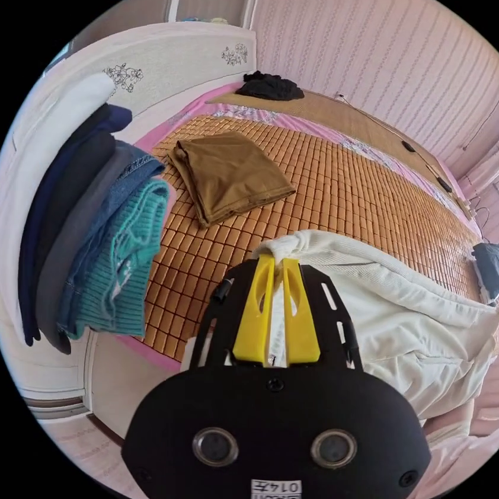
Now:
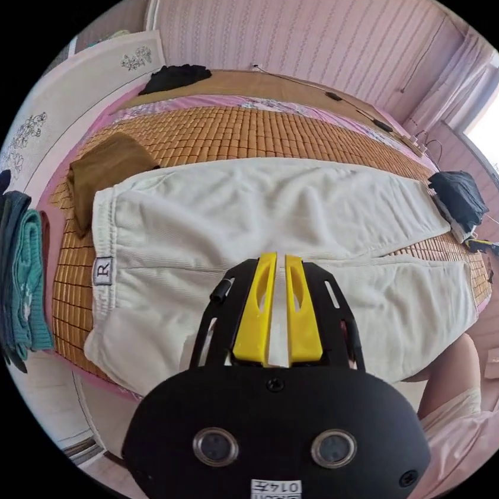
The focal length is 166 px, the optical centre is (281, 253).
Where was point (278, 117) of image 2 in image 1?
[373, 167]
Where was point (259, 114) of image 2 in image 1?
[358, 159]
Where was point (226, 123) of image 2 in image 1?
[337, 163]
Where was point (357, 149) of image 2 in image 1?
[427, 212]
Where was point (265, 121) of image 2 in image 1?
[364, 169]
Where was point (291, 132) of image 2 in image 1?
[384, 187]
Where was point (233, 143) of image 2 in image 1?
[347, 187]
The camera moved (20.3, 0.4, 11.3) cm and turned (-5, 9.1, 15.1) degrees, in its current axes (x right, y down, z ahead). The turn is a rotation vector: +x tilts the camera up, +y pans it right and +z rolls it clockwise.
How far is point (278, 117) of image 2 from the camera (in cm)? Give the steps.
In image 1: (373, 167)
Lens distortion: too large to triangulate
Depth: about 51.8 cm
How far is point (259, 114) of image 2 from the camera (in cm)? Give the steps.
In image 1: (358, 159)
Lens distortion: too large to triangulate
Depth: about 50.5 cm
